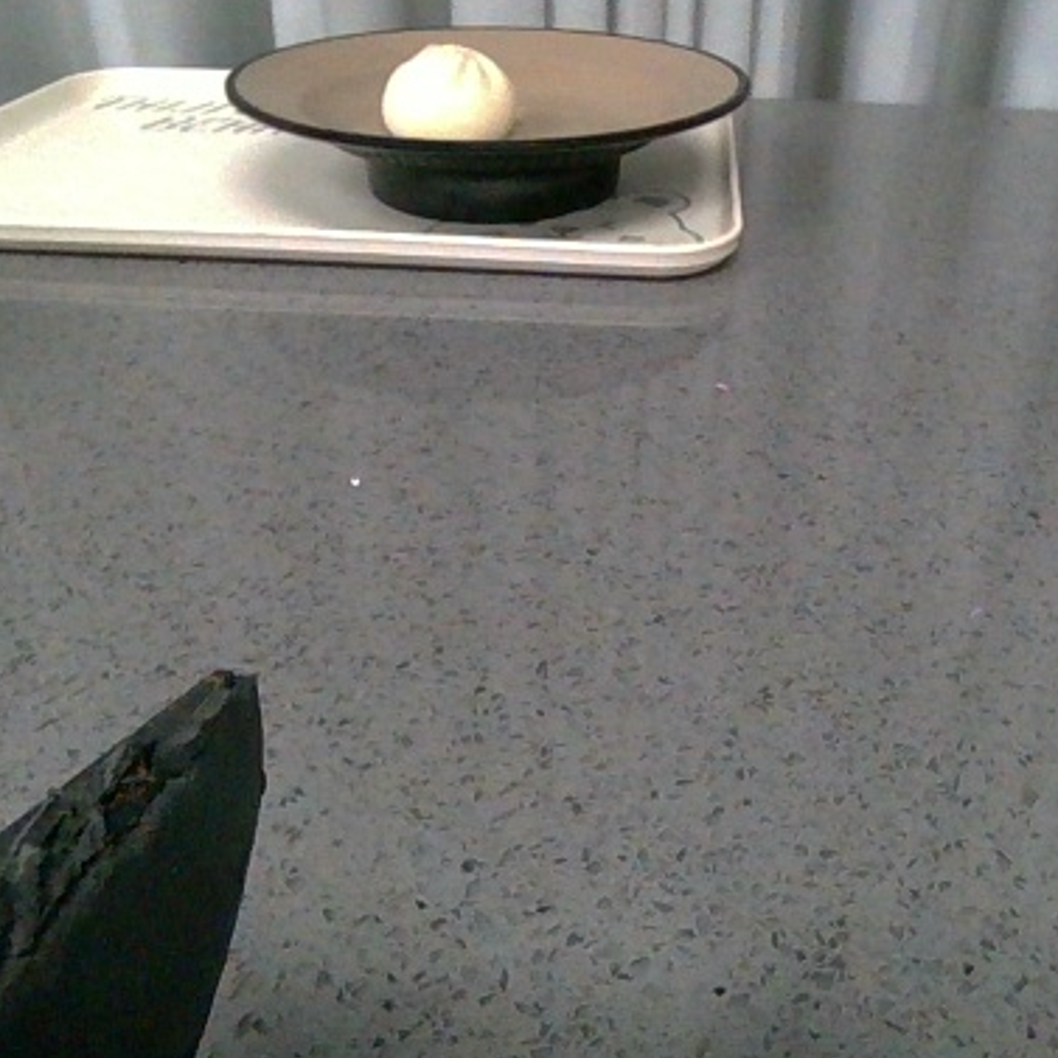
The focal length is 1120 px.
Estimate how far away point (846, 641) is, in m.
0.246
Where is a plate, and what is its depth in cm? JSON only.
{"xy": [627, 82], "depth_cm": 54.6}
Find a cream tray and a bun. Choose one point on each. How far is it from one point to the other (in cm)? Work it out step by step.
Cream tray: pixel (40, 178), depth ≈ 51.8 cm
Bun: pixel (450, 91), depth ≈ 45.9 cm
Gap in the image plane ≈ 20.0 cm
Depth gap = 51.8 - 45.9 = 5.9 cm
Straight-line distance = sqrt(gap in the image plane^2 + depth gap^2) = sqrt(20.0^2 + 5.9^2) = 20.9 cm
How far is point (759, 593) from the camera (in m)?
0.260
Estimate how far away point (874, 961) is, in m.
0.177
